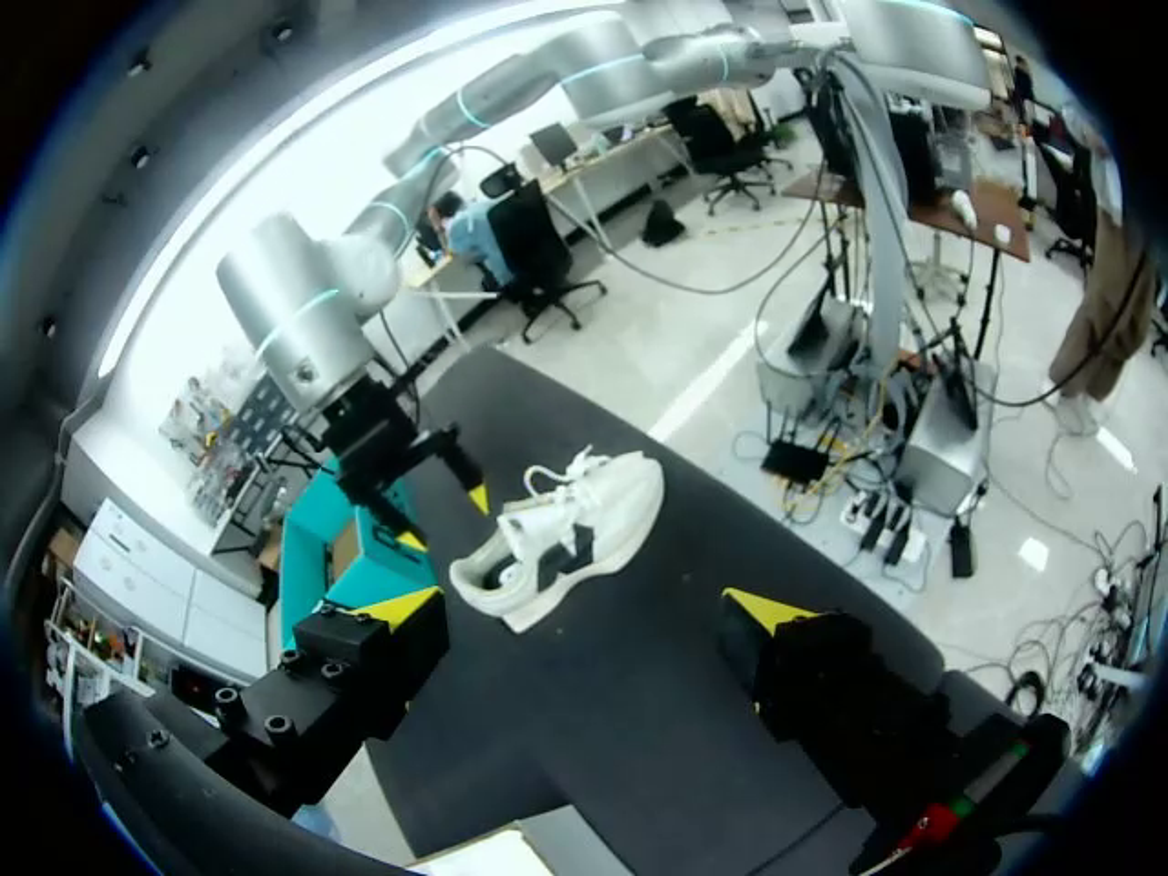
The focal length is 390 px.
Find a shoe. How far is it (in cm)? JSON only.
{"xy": [573, 533], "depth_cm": 42.9}
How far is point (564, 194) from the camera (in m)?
3.034
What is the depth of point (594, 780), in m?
0.300
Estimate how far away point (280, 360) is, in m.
0.242
